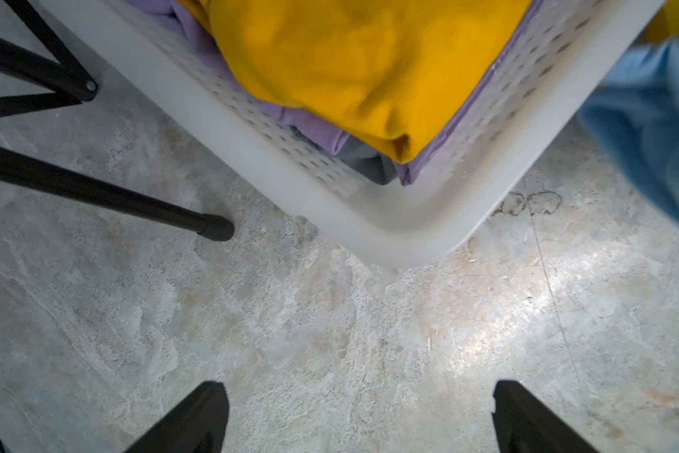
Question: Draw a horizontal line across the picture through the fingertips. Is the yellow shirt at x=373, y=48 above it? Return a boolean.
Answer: true

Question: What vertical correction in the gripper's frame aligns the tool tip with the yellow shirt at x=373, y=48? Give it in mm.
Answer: up by 96 mm

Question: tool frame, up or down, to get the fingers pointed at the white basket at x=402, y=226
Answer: up

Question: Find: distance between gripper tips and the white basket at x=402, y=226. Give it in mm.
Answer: 59 mm

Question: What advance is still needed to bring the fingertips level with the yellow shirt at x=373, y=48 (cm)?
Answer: 7.0 cm

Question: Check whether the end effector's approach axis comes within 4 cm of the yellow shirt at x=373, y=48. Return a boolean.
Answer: false

